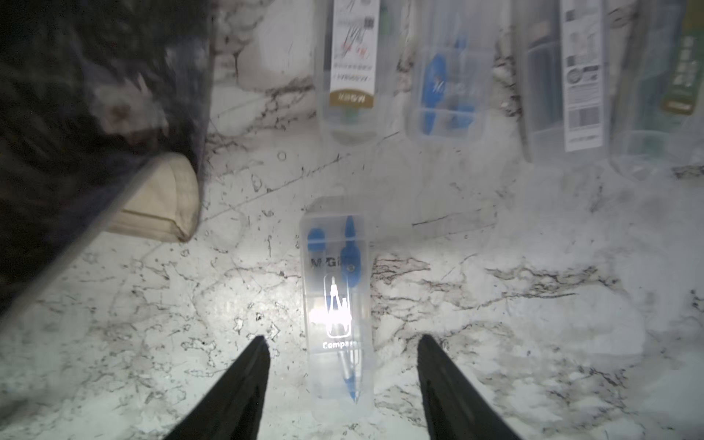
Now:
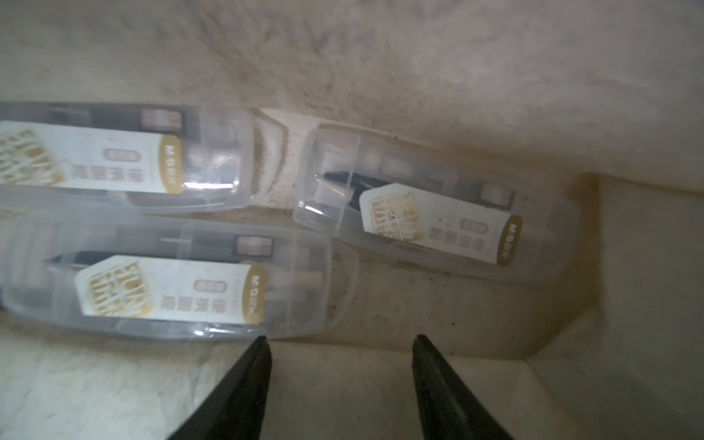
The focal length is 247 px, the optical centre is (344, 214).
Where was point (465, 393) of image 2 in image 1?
on the gripper
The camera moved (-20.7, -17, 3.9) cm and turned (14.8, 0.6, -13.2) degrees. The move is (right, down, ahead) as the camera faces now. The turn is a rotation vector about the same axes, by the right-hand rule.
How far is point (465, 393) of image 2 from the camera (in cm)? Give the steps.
Match in image 1: it moves with the camera, so can't triangulate
Depth by eye ≈ 6.9 cm
